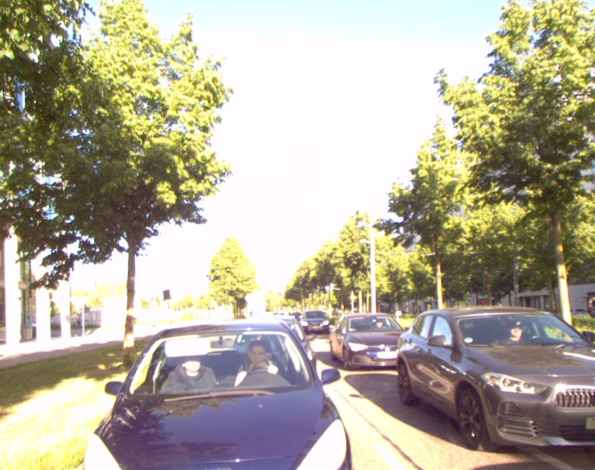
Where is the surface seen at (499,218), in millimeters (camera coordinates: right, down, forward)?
(16825, -1082, 44759)

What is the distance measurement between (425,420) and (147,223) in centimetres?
960

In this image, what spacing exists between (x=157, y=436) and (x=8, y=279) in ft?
98.6

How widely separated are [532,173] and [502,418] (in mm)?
11358

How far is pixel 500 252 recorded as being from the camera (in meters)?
43.7

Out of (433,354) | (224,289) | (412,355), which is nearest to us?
(433,354)

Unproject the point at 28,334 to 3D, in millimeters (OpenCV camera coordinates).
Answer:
(-18967, 6927, 33382)

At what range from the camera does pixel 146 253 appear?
48.8ft

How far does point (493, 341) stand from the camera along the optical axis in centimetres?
769

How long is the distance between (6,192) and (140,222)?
11.0 feet

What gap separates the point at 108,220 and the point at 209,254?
38.3 metres

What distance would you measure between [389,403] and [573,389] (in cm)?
446

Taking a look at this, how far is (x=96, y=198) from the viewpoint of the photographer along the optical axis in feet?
43.8

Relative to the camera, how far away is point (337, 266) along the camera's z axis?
46414mm

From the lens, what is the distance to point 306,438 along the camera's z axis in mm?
2990

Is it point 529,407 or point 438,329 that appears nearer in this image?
point 529,407

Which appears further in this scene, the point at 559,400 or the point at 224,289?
the point at 224,289

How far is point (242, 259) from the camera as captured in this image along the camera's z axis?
53.8 metres

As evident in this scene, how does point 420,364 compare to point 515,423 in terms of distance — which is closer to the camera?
point 515,423

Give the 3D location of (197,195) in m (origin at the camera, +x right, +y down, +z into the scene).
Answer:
(-2.65, -0.97, 13.35)

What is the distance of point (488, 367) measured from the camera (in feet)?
17.6

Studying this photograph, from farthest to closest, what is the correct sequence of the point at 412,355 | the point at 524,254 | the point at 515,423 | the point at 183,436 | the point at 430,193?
the point at 524,254 > the point at 430,193 > the point at 412,355 > the point at 515,423 > the point at 183,436

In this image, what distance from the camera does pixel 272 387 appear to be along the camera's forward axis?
4202 mm
